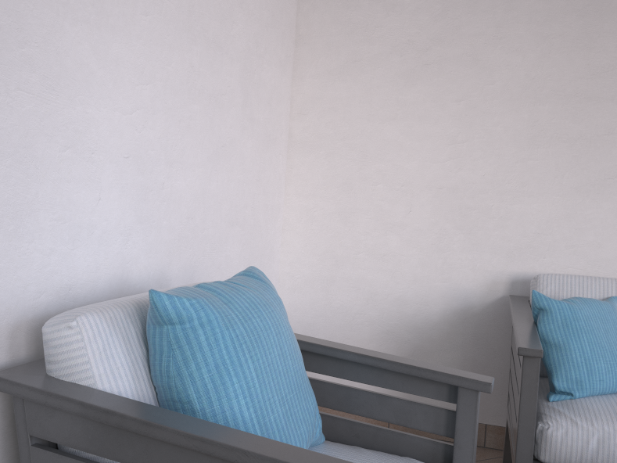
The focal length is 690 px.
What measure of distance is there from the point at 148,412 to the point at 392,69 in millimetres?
2185

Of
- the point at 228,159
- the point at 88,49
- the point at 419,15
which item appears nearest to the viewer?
the point at 88,49

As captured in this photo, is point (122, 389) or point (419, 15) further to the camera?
point (419, 15)

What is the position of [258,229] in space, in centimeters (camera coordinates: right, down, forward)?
(-20, -1, 279)

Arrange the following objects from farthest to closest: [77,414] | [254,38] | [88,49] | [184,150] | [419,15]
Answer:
[419,15] > [254,38] > [184,150] > [88,49] > [77,414]

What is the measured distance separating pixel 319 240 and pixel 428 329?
1.98ft

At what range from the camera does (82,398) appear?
116 cm

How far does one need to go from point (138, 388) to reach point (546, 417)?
1.37 metres

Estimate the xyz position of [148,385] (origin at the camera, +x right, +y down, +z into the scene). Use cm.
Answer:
(-30, 29, 132)

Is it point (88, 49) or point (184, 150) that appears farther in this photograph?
point (184, 150)

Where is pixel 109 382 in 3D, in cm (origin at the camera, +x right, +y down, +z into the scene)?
(-36, 27, 125)

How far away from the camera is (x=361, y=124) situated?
3022 mm

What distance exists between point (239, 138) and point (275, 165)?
0.48 meters

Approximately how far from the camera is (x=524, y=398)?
212 cm

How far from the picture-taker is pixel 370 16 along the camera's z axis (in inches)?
118

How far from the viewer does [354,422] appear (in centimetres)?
180

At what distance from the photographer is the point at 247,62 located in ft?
8.21

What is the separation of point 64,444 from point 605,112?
2.41 metres

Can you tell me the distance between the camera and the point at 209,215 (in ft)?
7.47

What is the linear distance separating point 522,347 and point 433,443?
509 mm

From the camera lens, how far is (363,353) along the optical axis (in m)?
1.75

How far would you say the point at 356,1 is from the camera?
9.86 ft
